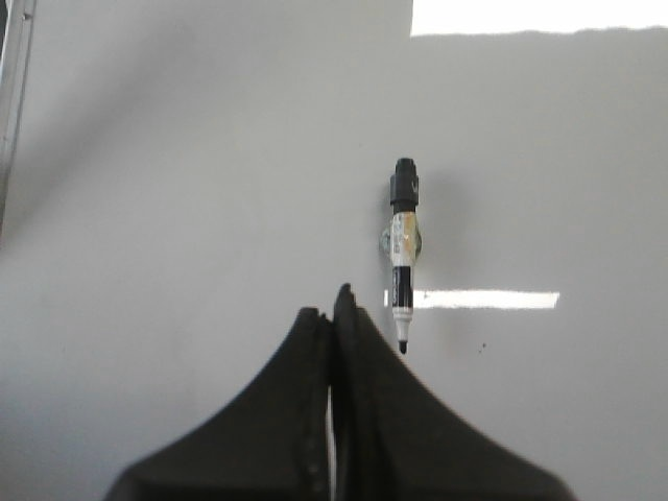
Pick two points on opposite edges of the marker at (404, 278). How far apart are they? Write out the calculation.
Physical size ≈ 13.6 cm
Edge pixels: (404, 159), (404, 353)
Size in the image = 353 − 159 = 194 px
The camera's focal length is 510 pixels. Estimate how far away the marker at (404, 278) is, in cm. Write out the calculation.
Distance = focal length × physical size / size in the image = 510 × 13.6 / 194 = 35.8 cm
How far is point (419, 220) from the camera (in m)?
0.388
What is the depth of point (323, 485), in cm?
6.2
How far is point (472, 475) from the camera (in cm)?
5.9
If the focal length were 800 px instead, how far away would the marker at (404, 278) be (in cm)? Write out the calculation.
Distance = focal length × physical size / size in the image = 800 × 13.6 / 194 = 56.1 cm
